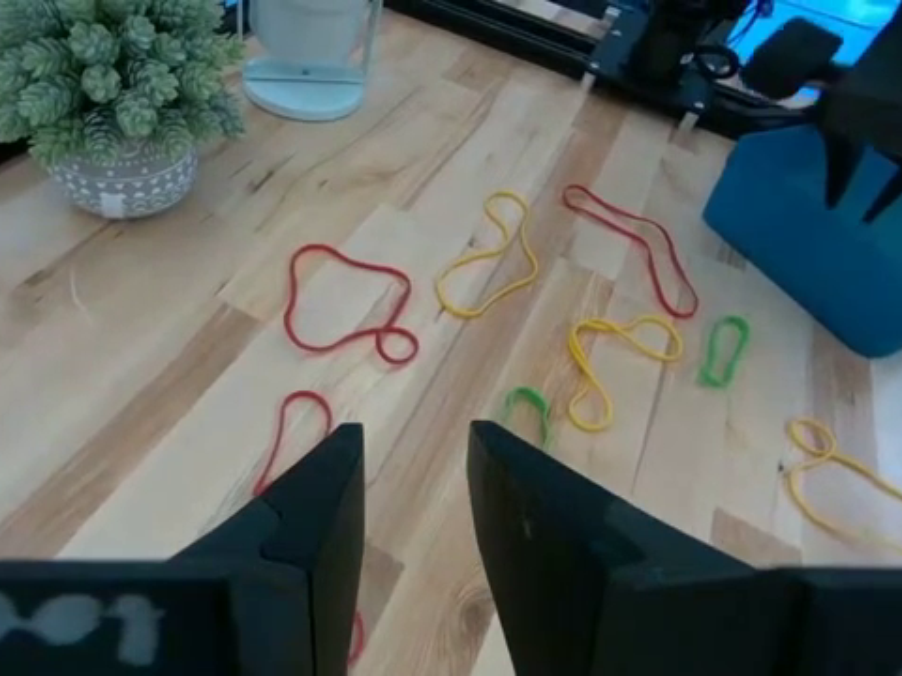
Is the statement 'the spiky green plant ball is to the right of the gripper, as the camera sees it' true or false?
false
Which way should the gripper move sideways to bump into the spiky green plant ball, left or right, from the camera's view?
left
